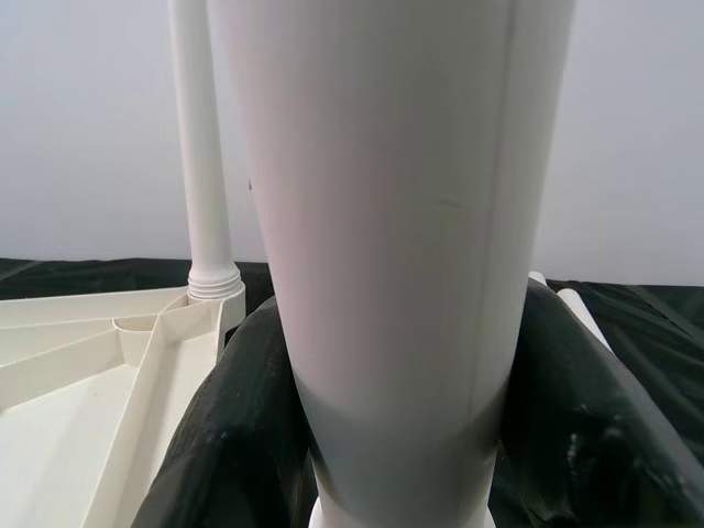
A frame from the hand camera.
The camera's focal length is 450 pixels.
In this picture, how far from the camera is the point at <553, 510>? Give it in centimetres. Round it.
It's roughly 6 centimetres from the lens.

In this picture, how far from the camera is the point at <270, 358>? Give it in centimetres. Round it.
It's roughly 6 centimetres from the lens.

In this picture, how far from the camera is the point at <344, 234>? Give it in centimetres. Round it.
It's roughly 5 centimetres from the lens.

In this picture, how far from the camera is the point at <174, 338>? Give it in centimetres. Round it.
It's roughly 40 centimetres from the lens.

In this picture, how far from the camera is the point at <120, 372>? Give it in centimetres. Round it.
It's roughly 35 centimetres from the lens.

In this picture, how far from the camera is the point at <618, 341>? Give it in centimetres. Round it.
It's roughly 47 centimetres from the lens.

